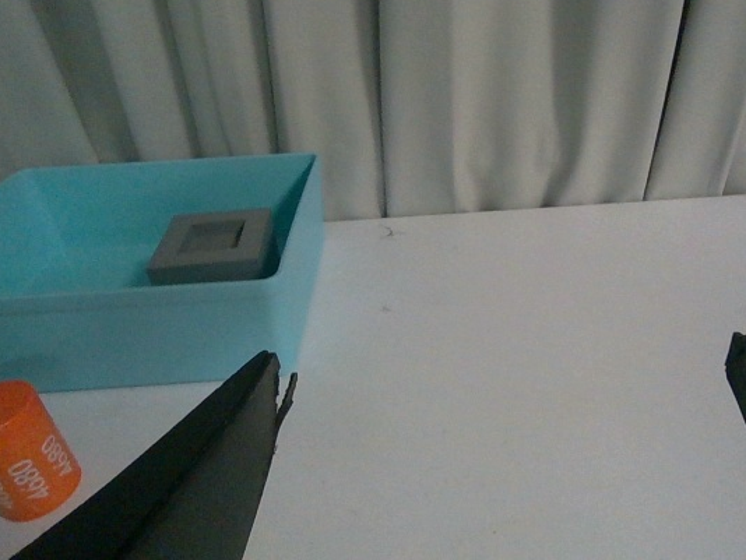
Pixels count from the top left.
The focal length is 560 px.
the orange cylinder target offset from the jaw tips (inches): left 10.1; down 8.2; forward 5.7
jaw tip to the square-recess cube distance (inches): 16.7
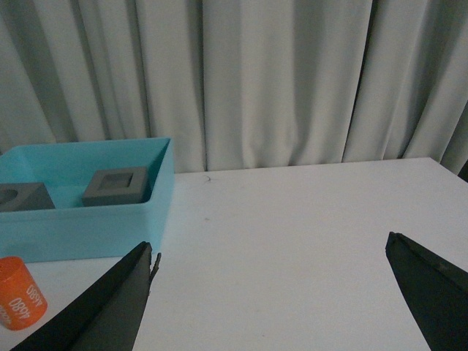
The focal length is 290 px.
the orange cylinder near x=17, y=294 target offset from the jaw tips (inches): left 10.2; down 8.3; forward 5.7
